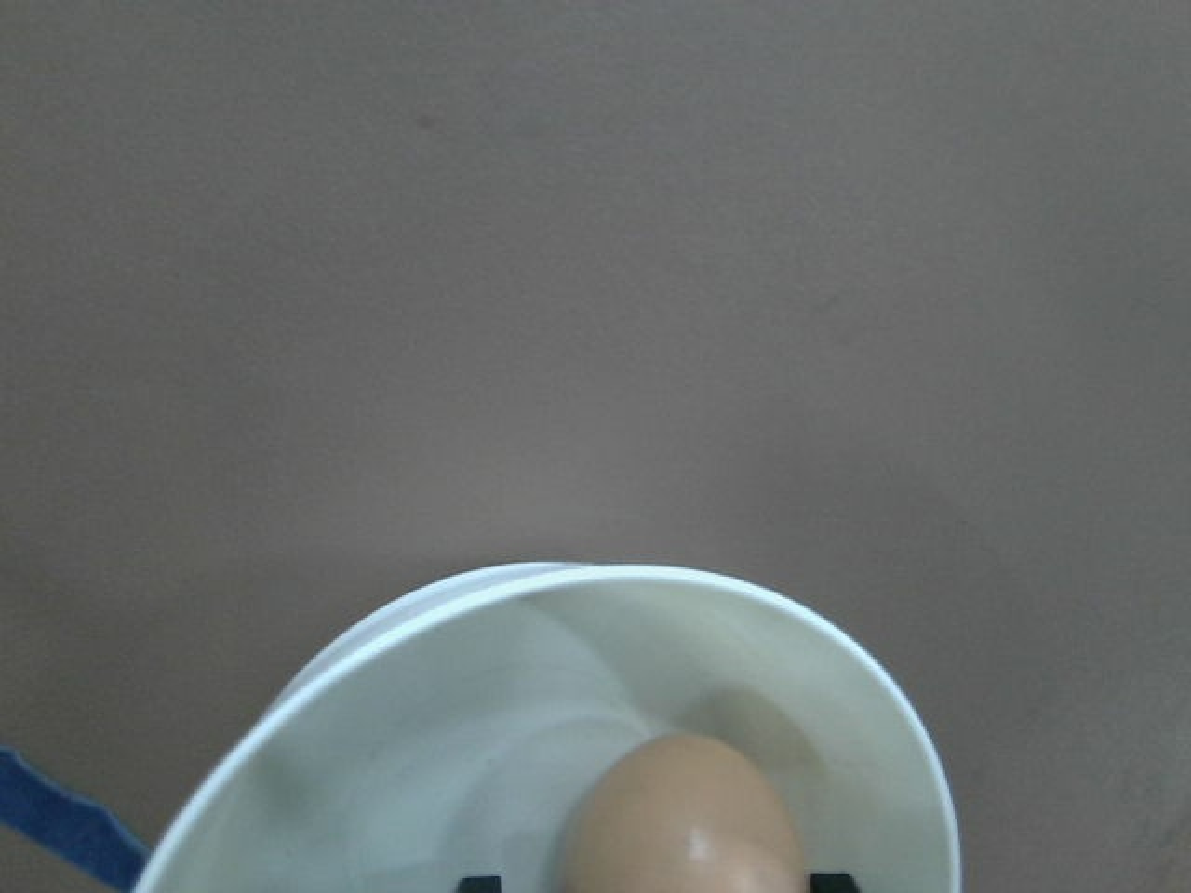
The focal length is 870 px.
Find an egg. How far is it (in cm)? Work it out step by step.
Pixel: (685, 819)
Edges: (574, 813), (786, 813)
Apparent span = 786 - 574 = 212 px
True span: about 3.9 cm
Distance from the camera = focal length * true span / apparent span = 870 * 3.9 / 212 = 16.0 cm
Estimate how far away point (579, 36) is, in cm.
14.8
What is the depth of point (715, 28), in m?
0.155
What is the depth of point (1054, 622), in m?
0.201
